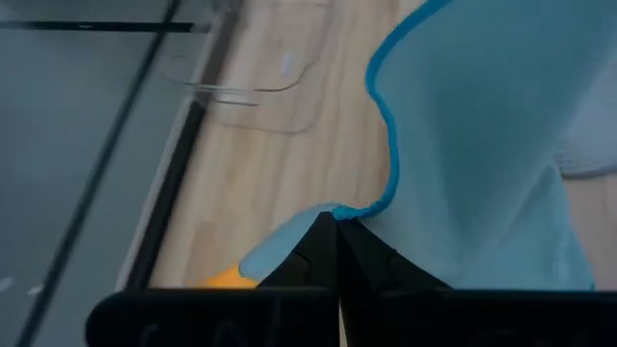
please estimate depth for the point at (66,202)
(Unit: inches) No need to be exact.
58
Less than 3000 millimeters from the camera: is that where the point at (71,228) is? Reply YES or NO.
YES
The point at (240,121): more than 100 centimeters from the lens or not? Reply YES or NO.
NO
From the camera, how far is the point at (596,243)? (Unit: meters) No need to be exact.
0.30
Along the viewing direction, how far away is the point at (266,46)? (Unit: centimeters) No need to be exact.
47
